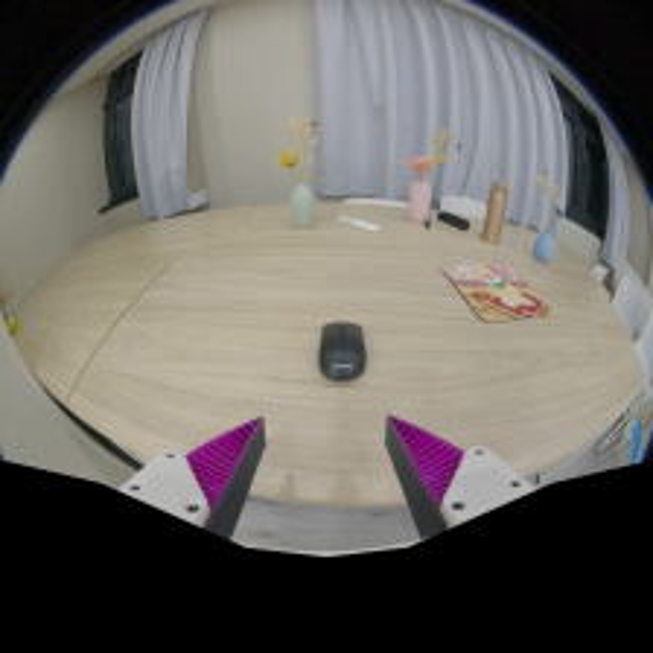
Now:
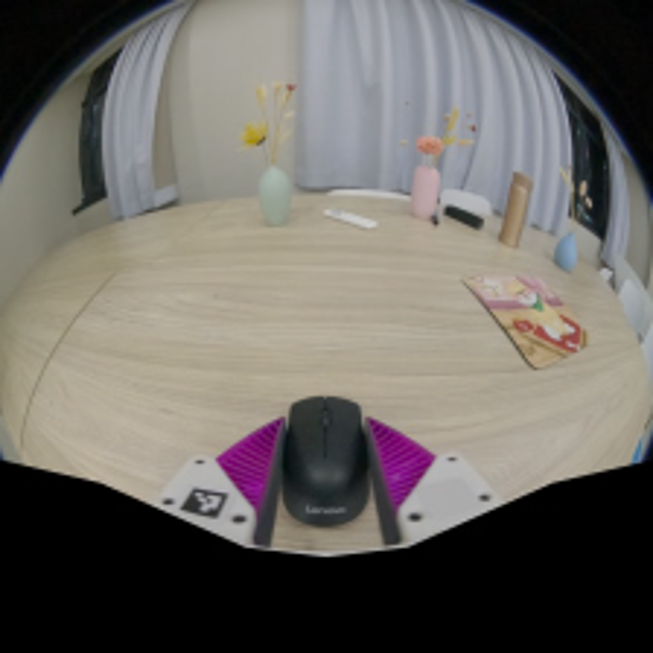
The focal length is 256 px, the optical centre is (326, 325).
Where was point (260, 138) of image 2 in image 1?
[292, 162]
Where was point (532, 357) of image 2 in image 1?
[484, 314]
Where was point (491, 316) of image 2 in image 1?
[455, 288]
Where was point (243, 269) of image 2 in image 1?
[283, 258]
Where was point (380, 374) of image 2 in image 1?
[373, 315]
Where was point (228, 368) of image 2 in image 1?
[282, 312]
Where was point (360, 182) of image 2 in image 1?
[370, 190]
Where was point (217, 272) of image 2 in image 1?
[264, 260]
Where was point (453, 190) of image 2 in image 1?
[452, 196]
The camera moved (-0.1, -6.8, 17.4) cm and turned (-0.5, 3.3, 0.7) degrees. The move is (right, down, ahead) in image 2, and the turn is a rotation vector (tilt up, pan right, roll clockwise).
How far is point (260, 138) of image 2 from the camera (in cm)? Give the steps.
In image 1: (292, 162)
Lens distortion: too large to triangulate
Depth ≈ 39.1 cm
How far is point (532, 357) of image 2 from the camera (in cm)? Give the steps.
In image 1: (484, 314)
Lens distortion: too large to triangulate
Depth ≈ 24.6 cm
